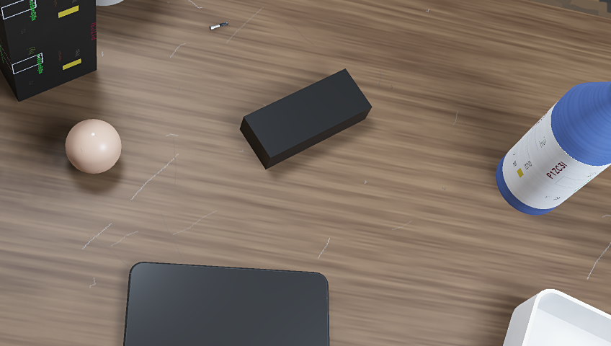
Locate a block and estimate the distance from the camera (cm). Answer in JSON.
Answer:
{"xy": [305, 118], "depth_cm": 72.3}

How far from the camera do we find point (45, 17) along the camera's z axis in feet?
2.029

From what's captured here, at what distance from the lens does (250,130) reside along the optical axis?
712 mm

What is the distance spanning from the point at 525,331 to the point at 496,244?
0.312 feet

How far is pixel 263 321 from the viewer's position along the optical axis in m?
0.661

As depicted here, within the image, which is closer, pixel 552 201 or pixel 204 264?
pixel 204 264

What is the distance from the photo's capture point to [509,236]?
0.745 meters

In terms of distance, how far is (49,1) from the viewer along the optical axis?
23.81 inches

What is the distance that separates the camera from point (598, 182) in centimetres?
78.7

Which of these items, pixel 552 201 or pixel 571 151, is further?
pixel 552 201

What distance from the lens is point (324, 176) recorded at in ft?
2.399

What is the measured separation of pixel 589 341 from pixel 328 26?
35.8 centimetres

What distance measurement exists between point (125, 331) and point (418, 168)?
0.287m

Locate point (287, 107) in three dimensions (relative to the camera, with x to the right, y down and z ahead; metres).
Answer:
(-0.015, -0.055, 0.724)

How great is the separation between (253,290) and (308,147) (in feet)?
0.453

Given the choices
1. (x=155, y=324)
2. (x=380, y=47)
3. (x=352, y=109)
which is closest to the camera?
(x=155, y=324)

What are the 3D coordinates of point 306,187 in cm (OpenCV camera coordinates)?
(0.1, 1.2, 72.4)

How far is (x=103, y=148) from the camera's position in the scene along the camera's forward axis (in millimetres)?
657
